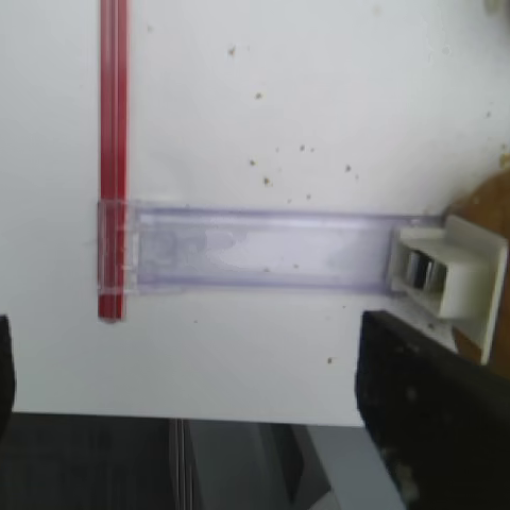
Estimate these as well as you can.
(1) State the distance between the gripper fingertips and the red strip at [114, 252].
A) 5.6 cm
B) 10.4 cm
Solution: B) 10.4 cm
